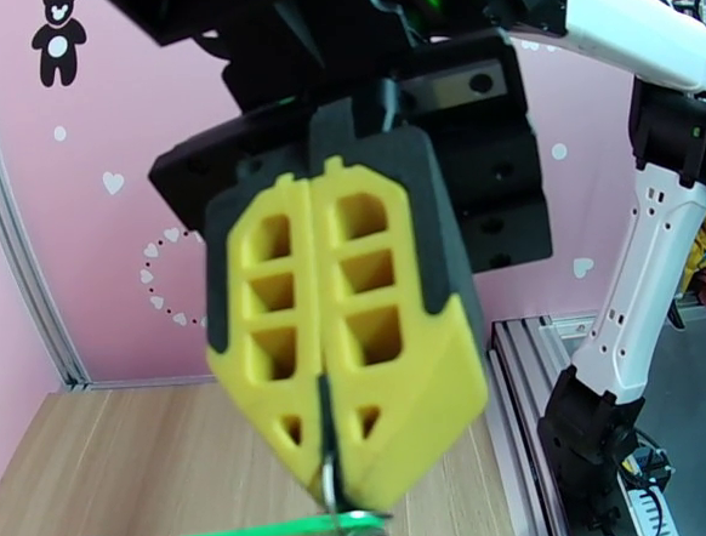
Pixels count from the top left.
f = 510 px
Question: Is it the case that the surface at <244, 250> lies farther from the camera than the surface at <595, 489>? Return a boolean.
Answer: False

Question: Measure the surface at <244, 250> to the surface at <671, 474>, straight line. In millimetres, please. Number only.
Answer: 538

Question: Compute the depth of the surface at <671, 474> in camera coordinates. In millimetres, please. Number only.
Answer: 430

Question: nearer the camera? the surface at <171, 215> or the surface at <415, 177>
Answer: surface at <415, 177>

